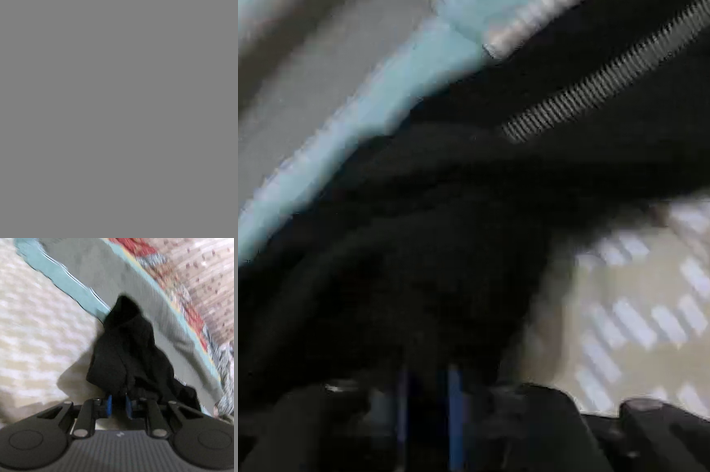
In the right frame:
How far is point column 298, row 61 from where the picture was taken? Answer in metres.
Around 0.456 m.

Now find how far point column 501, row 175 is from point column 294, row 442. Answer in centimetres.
roughly 11.0 cm

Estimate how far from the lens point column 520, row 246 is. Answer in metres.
Its depth is about 0.164 m.

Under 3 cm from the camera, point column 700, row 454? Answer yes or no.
no

